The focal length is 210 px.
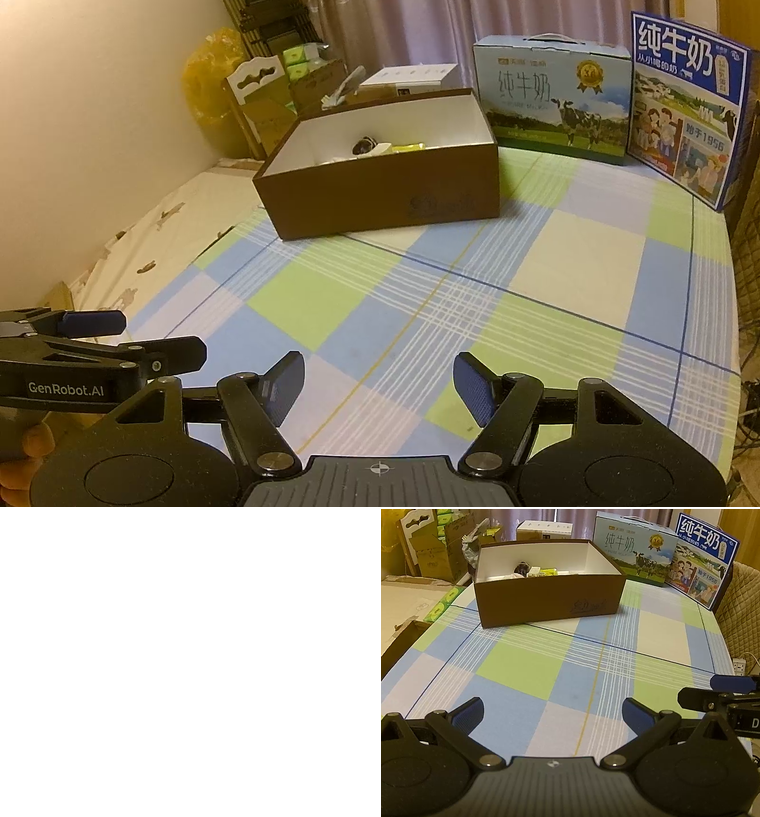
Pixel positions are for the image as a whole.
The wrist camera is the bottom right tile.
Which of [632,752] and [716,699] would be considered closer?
[632,752]

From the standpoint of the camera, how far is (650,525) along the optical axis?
21.45 inches

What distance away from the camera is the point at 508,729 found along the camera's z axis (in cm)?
31.4

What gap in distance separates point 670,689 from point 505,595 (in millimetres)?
389

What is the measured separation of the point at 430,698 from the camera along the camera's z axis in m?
0.320

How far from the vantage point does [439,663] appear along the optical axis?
372 mm

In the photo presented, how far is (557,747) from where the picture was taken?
0.305 m

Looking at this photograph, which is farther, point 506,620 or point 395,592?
point 395,592

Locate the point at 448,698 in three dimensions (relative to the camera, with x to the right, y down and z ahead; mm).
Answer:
(-213, 66, 328)

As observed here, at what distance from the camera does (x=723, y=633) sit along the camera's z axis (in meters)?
0.738

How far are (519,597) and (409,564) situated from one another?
1.249 meters

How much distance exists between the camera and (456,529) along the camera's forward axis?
3.133 ft

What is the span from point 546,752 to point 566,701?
98 mm

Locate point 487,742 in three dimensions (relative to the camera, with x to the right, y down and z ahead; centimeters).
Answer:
(-12.5, 12.5, 29.3)

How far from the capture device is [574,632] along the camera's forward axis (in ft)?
1.565

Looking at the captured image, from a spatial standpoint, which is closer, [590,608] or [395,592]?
[590,608]

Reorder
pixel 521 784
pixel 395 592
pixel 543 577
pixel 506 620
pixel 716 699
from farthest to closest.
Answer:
pixel 395 592, pixel 506 620, pixel 543 577, pixel 716 699, pixel 521 784

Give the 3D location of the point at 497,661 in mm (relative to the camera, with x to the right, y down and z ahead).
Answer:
(-143, -3, 400)

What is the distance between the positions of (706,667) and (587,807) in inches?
20.75

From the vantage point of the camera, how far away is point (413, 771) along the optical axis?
0.148 ft

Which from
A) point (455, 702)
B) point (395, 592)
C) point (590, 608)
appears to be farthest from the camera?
point (395, 592)

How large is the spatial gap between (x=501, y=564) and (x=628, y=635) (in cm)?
42.4

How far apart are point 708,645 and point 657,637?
6.67 inches
